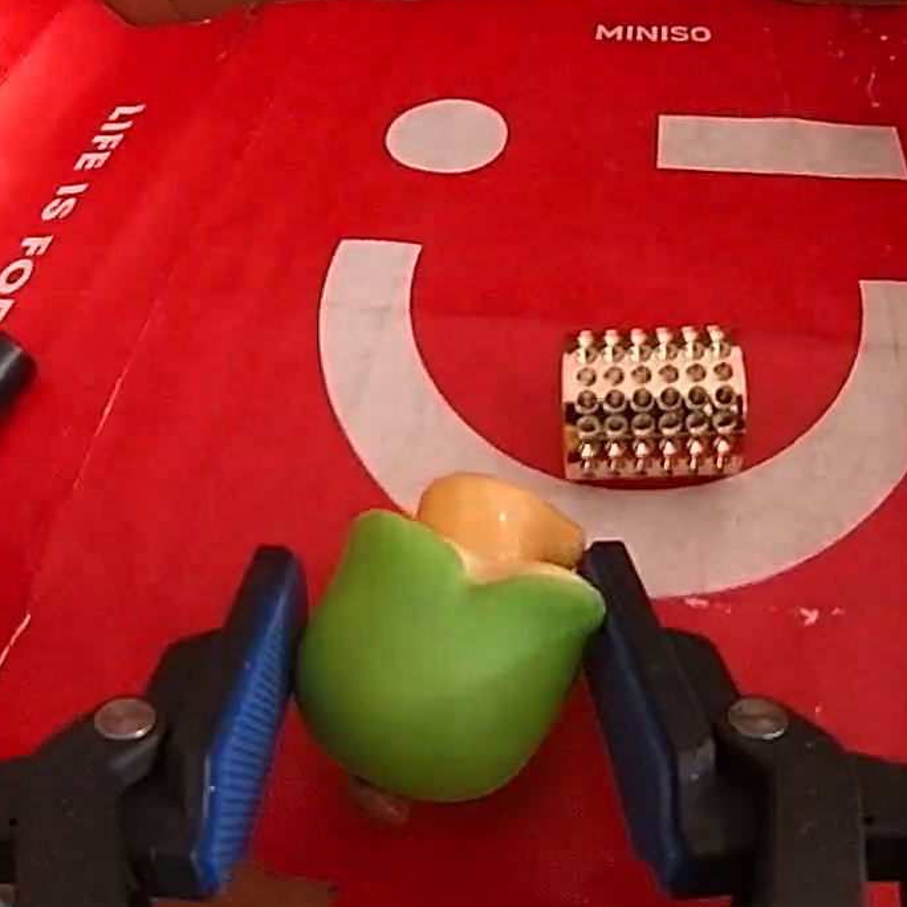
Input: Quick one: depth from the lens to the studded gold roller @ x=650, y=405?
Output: 0.126 metres
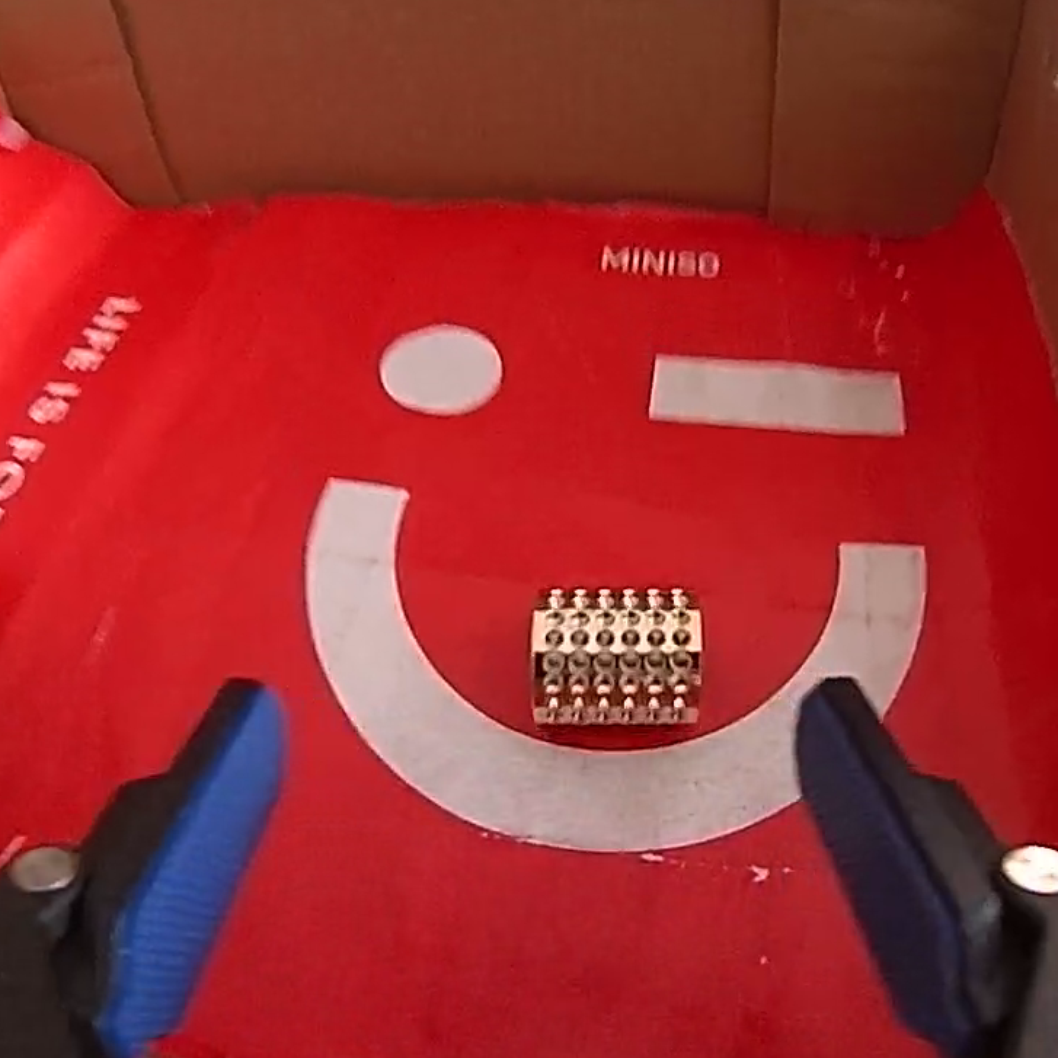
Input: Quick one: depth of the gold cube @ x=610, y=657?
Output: 0.154 metres
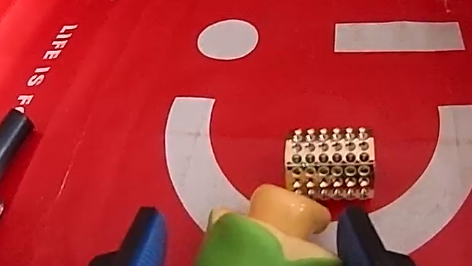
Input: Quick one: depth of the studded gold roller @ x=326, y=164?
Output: 0.135 metres
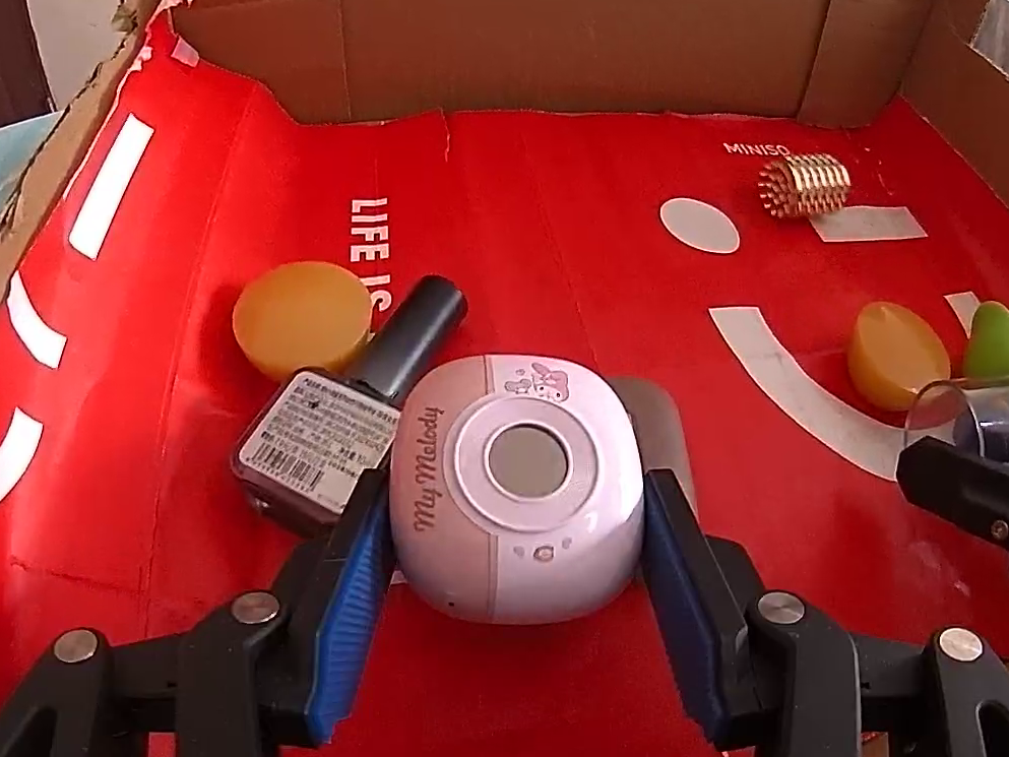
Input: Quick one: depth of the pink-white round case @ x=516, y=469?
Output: 0.103 metres
